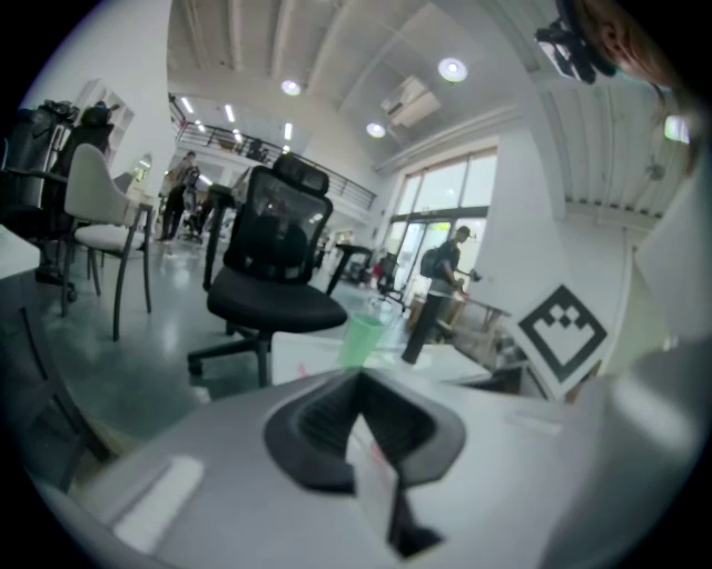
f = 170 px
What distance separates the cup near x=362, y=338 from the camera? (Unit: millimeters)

around 262mm

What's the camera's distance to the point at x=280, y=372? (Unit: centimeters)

around 20.4cm

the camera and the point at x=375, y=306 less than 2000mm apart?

no

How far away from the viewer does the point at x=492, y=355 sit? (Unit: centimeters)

around 181.4cm

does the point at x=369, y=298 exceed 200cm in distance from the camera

yes

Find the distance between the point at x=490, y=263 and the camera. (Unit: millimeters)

around 2323mm

